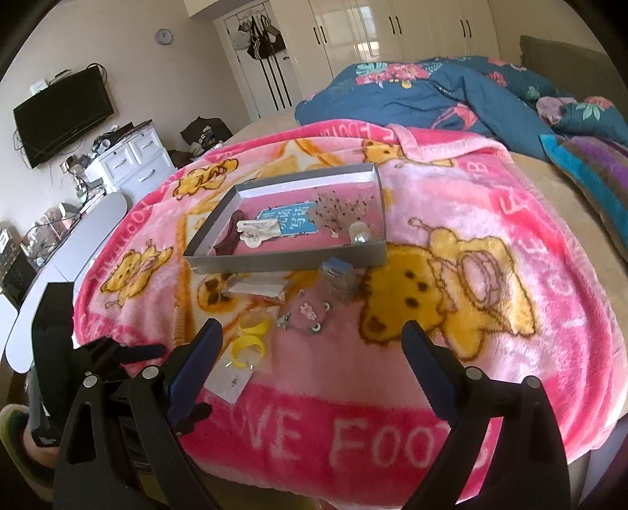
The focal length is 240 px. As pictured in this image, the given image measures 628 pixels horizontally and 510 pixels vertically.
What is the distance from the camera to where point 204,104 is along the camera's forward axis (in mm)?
2173

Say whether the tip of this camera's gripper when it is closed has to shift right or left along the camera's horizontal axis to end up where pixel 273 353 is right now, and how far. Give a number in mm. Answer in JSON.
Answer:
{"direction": "left", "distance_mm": 41}

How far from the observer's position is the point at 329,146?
57.4 cm

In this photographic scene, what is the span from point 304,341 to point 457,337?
0.504ft

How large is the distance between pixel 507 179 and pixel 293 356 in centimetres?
48.9

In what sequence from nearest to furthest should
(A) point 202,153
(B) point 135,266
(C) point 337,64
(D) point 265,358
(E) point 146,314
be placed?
(D) point 265,358 → (E) point 146,314 → (B) point 135,266 → (A) point 202,153 → (C) point 337,64

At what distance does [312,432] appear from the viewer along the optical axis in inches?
6.69

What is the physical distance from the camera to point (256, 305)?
284 mm

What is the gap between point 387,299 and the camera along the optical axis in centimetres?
25.0

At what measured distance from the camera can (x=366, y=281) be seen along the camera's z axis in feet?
0.91

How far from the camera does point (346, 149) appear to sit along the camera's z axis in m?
0.55

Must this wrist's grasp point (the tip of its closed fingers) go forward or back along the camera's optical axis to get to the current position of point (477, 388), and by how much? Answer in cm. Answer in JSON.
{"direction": "back", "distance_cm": 7.0}

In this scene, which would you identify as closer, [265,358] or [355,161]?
[265,358]

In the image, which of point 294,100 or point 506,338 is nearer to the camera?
point 506,338

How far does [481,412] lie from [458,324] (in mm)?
177

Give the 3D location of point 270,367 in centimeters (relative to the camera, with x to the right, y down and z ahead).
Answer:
(-4.2, 11.0, 22.3)

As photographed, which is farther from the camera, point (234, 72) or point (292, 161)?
point (234, 72)

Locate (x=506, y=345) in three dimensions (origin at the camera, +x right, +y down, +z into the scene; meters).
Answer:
(0.180, 0.082, 0.158)

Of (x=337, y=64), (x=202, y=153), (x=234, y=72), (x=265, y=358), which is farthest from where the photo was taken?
(x=234, y=72)

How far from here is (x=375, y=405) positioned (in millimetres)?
173

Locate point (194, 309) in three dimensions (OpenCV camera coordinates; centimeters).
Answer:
(-16.5, 7.3, 30.7)

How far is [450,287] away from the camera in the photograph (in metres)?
0.23

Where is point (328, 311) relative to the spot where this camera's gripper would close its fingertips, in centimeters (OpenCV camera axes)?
(1.7, 2.2, 13.0)

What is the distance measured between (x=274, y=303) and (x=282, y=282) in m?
0.03

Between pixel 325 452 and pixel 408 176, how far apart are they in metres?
0.42

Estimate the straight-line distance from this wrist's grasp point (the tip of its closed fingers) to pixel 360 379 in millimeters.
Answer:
105

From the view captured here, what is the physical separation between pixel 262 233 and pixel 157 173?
152.8 cm
